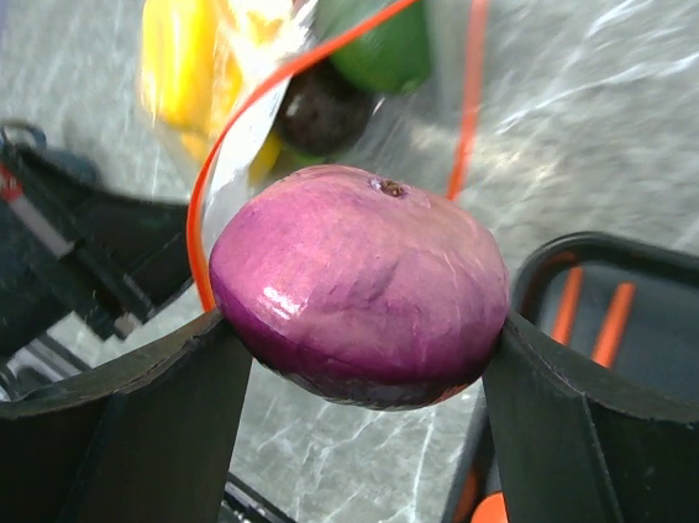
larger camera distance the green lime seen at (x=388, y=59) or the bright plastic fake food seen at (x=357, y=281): The green lime
